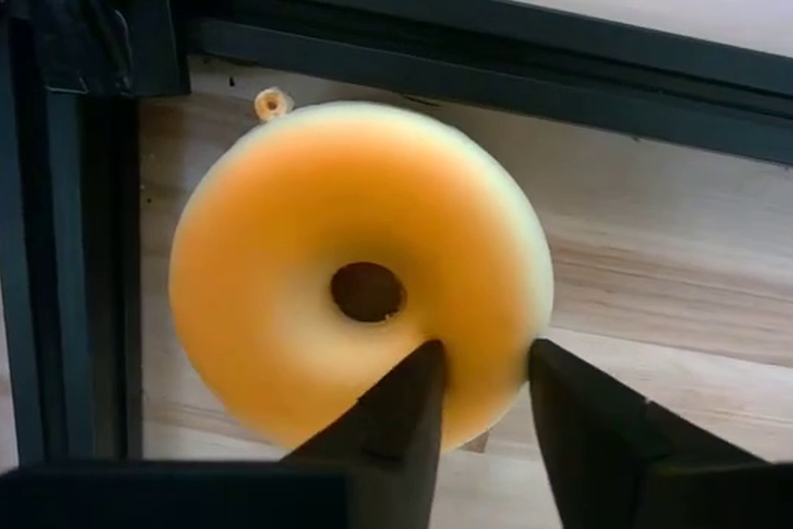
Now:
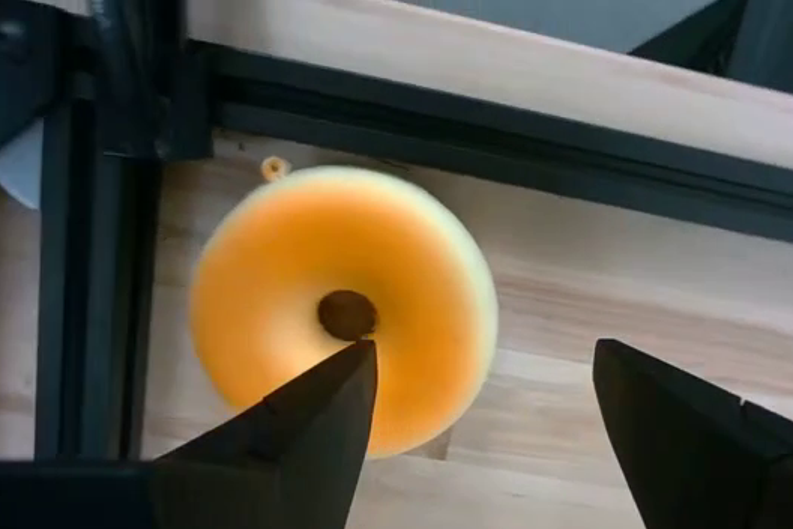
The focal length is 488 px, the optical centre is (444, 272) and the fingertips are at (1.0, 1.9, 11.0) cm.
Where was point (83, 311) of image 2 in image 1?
[54, 290]
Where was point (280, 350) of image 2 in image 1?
[288, 337]
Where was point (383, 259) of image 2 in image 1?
[409, 222]
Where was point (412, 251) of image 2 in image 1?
[446, 211]
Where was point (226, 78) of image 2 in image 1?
out of view
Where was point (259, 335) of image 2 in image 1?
[262, 320]
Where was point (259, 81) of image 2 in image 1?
out of view
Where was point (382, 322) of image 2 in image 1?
[410, 299]
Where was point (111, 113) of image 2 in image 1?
[53, 37]
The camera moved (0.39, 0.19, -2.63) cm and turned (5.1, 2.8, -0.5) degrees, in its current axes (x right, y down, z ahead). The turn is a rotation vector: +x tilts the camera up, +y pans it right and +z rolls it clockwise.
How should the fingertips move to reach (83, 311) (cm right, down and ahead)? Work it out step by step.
Match in image 1: (54, 290)
Lens distortion: small
With the camera's turn undone = (54, 290) rotated by (-5.1, -2.8, 0.5) degrees = (10, 332)
Shift in x = 10 − 83 = -73 px
Pixels from centre = 10 − 444 = -434 px
Depth = (focal length × move right − pixels from centre × move ahead) / shift = (488 × 0.39 − (-434) × (-2.63)) / (-73) = (190.32 − 1141.42) / (-73) = -951.1 / (-73) = 13.0 cm
Right of the camera ≈ -9.8 cm
Down from the camera ≈ 1.1 cm
Offset = (right, down, depth) − fingertips = (-9.8, 1.1, 13.0) − (1.0, 1.9, 11.0) = (-10.8, -0.8, 2.0) cm
Would the fingertips close on that exact spot? no
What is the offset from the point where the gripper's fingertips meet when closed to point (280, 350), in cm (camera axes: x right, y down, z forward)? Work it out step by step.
Match in image 1: (288, 337)
Lens distortion: small
With the camera's turn undone = (288, 337) rotated by (-5.1, -2.8, 0.5) degrees = (258, 382)
Shift in y = 382 − 350 = 32 px
Pixels from centre = 382 − 272 = 110 px
Depth = (focal length × move down − pixels from centre × move ahead) / shift = (488 × 0.19 − 110 × (-2.63)) / 32 = (92.72 − (-289.3)) / 32 = 382.02 / 32 = 11.9 cm
Right of the camera = (x − centre x) × depth / focal length = (280 − 444) × 11.9 / 488 = -4.0 cm
Down from the camera = (y − centre y) × depth / focal length = (350 − 272) × 11.9 / 488 = 1.9 cm
Offset = (right, down, depth) − fingertips = (-4.0, 1.9, 11.9) − (1.0, 1.9, 11.0) = (-5.0, 0.0, 0.9) cm
Would the fingertips close on that exact spot? no
